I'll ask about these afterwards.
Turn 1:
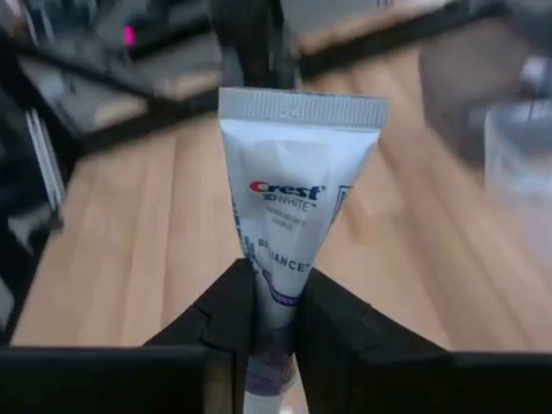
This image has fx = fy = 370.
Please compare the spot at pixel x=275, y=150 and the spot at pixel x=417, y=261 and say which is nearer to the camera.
the spot at pixel x=275, y=150
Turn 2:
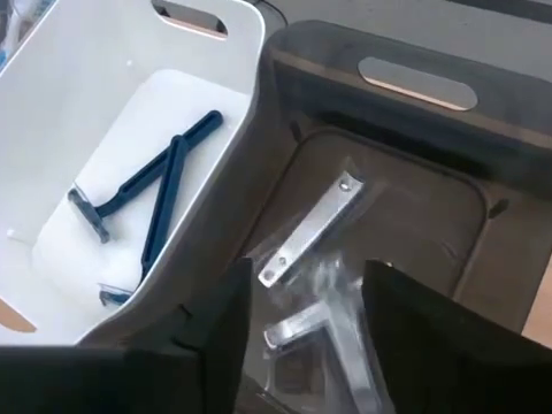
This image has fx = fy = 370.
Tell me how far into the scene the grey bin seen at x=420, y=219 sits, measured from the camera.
approx. 0.21 m
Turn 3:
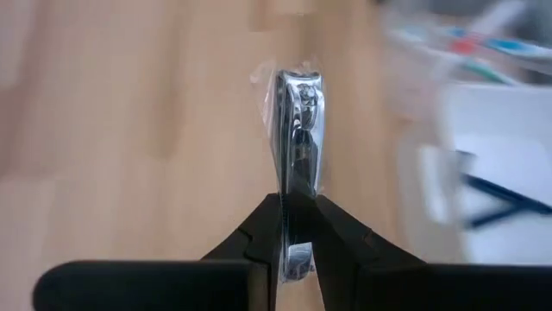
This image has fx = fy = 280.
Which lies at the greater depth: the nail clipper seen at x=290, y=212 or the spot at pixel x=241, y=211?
the spot at pixel x=241, y=211
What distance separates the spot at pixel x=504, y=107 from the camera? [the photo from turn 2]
approx. 0.16 m
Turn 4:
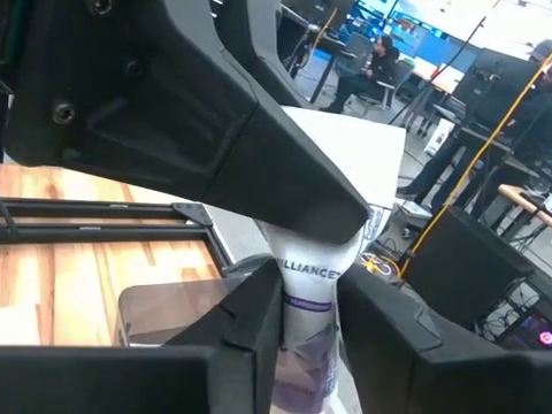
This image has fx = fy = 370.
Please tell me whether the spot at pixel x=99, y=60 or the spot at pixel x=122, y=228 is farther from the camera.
the spot at pixel x=122, y=228
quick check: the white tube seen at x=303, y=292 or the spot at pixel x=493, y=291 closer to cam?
the white tube seen at x=303, y=292
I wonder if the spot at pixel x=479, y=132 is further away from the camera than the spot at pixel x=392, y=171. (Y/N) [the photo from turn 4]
Y
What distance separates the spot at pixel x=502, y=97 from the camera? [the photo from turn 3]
approx. 0.21 m
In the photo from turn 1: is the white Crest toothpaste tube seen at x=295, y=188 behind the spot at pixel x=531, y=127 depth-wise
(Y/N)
N
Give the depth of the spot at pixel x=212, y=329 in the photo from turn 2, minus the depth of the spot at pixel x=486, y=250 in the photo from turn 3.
-0.19 m
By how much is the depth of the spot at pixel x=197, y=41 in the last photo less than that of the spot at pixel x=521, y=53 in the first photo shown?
0.43 m
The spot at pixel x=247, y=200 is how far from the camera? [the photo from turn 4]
approx. 0.09 m
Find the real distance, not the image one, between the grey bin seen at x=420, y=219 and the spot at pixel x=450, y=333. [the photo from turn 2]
approx. 0.16 m
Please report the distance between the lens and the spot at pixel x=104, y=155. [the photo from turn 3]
approx. 0.24 m
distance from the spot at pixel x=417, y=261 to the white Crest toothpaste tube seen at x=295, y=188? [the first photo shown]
approx. 0.30 m
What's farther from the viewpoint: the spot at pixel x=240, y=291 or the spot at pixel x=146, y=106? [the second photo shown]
the spot at pixel x=146, y=106
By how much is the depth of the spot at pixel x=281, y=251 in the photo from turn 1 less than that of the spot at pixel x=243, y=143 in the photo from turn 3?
0.17 m
